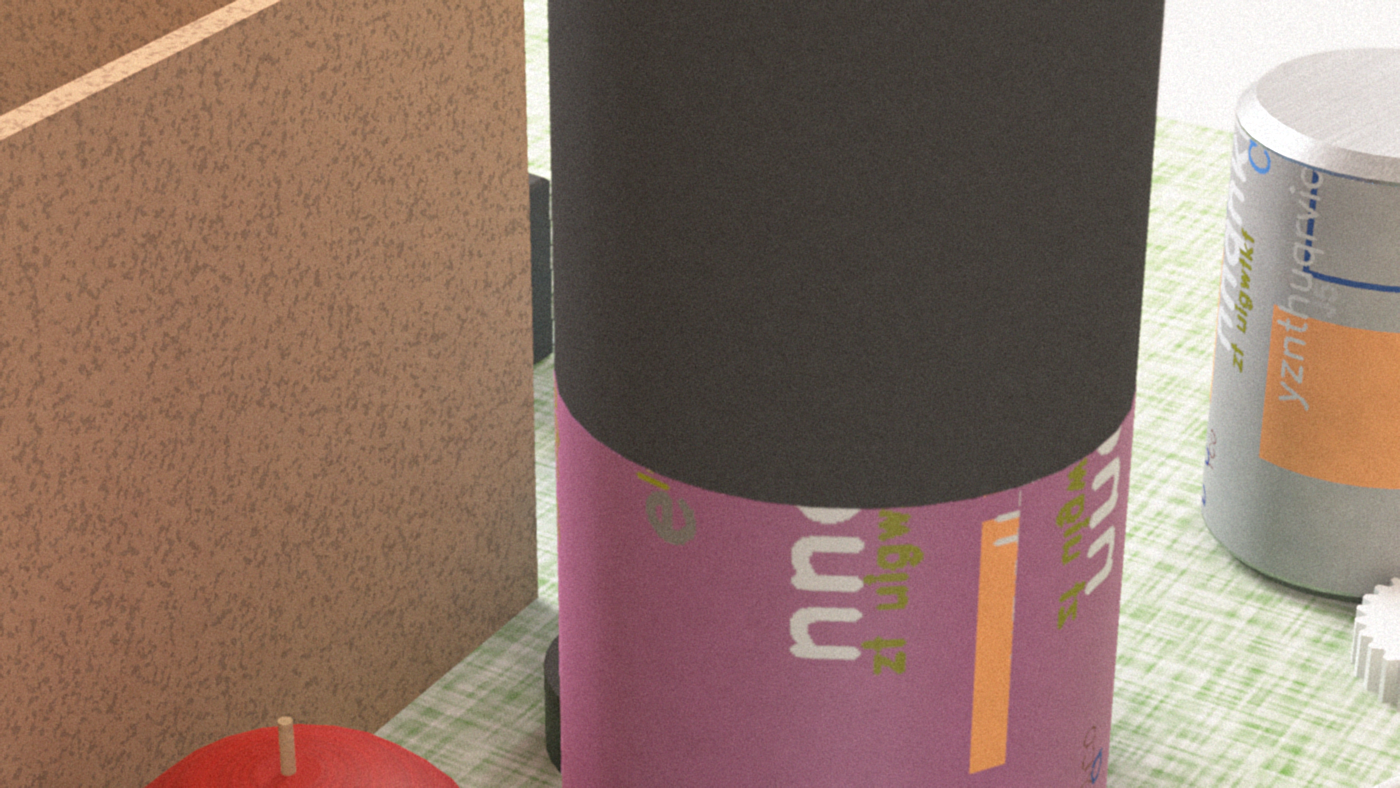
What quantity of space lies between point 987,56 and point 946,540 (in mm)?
72

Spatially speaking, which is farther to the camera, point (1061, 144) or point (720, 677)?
point (720, 677)

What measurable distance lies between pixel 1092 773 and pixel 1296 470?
0.759 ft

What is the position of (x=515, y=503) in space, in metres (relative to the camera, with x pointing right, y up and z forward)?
(-0.041, -0.024, 0.692)

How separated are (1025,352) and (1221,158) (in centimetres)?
52.7

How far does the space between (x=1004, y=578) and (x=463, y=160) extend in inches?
8.94

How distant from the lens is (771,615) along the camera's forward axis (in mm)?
443

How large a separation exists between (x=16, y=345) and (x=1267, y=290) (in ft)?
0.950

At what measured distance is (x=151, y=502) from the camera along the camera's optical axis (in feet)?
1.876

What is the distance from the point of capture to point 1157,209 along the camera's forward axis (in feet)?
2.973

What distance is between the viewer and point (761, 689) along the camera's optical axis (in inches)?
17.68

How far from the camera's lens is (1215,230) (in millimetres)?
893

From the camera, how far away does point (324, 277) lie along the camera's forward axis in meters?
0.604

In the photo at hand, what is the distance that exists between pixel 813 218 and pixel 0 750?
0.697 feet

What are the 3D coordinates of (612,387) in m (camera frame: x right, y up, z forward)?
(-0.012, 0.001, 0.443)

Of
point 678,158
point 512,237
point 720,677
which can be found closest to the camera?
point 678,158

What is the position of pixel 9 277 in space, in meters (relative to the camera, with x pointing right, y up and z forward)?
(-0.116, 0.020, 0.522)

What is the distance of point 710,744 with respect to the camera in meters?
0.457

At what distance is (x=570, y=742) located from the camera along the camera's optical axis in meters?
0.488

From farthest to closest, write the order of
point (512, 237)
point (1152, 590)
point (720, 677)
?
point (1152, 590), point (512, 237), point (720, 677)

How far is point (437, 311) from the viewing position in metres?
0.644

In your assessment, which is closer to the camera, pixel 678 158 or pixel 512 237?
pixel 678 158

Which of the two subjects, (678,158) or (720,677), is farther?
(720,677)
